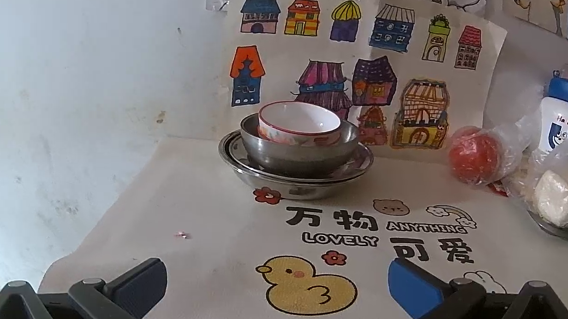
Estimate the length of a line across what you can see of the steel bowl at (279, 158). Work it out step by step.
True size ~ 11.2 cm
Edge pixels: (242, 143), (355, 151)
Apparent size = sqrt((355 - 242)**2 + (151 - 143)**2) = 113 px
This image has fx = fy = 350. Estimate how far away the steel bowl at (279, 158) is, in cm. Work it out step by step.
Depth = focal length * true size / apparent size = 350 * 11.2 / 113 = 34.7 cm
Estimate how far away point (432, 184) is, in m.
0.402
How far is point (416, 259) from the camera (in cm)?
26.6
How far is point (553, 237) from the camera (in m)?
0.298
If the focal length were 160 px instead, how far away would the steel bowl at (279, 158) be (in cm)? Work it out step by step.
Depth = focal length * true size / apparent size = 160 * 11.2 / 113 = 15.9 cm
